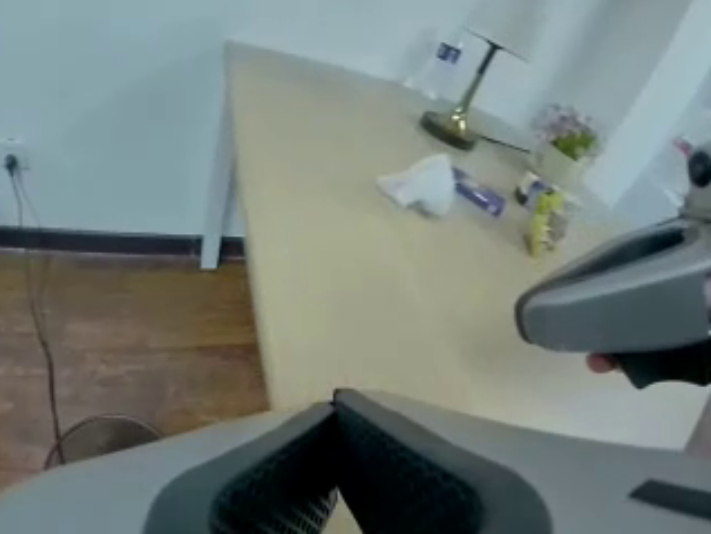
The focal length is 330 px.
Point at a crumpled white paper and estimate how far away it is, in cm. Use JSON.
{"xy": [421, 184], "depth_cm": 34.4}
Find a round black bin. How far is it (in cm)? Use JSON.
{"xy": [106, 441], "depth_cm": 63.7}
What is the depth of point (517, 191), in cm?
53.8
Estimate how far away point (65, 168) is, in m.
0.80
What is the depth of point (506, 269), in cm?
35.1
